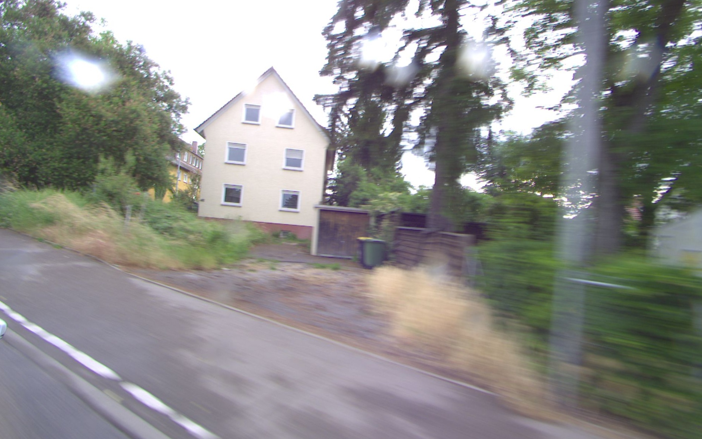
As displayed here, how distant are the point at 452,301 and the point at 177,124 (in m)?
21.3

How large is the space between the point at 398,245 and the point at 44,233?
10120 millimetres

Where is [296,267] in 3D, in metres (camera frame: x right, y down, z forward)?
(-1.81, 1.55, 12.20)

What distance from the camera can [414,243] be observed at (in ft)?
37.6

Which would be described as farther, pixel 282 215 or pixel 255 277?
pixel 282 215

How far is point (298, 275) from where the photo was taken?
1052 centimetres

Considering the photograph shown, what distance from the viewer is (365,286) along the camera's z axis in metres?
8.85

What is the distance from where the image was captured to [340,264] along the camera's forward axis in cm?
1374

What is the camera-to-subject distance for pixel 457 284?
6.16 m

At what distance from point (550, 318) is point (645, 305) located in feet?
2.49

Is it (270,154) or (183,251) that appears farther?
(270,154)

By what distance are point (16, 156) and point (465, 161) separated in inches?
673

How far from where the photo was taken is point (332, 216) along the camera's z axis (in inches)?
681

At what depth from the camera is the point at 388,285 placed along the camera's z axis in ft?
20.6

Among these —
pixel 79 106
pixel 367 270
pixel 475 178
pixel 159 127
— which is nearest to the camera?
pixel 475 178

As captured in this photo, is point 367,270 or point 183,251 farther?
point 367,270

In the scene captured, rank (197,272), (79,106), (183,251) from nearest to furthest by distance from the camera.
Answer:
(197,272) < (183,251) < (79,106)

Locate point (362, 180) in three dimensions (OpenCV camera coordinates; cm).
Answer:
(66, -216, 2129)

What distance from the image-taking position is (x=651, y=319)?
3.15 metres

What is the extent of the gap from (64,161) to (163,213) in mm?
6509

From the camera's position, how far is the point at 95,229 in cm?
940

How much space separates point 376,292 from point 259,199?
19.2 m

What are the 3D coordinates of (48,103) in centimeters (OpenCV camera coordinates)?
(-1292, -475, 1586)
